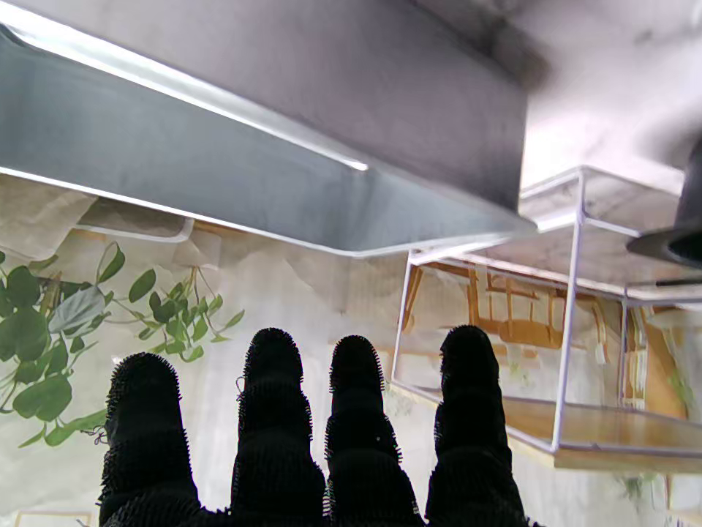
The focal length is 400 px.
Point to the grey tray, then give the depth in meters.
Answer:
(213, 139), 0.247 meters

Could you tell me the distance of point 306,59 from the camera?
116mm

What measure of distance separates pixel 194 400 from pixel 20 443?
23.1cm

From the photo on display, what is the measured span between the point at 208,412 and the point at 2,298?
1.124ft

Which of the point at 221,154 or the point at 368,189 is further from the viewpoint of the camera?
the point at 368,189

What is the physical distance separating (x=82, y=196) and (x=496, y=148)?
0.718 meters

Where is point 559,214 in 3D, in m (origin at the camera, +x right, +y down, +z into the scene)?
(0.139, -0.033, 0.262)

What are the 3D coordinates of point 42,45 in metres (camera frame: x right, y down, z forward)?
(-0.157, -0.111, 0.209)

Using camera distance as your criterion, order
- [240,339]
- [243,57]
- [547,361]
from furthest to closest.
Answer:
[547,361] > [240,339] > [243,57]

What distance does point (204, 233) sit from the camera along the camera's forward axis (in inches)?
27.79

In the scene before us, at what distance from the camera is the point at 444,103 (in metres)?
0.145

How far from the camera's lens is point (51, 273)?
0.625 m

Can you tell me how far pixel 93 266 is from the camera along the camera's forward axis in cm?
64.6

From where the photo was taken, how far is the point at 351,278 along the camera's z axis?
2.531 ft

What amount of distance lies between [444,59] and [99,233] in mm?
677

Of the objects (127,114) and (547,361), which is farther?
(547,361)

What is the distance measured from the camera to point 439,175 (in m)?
0.141

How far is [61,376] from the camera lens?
1.964ft
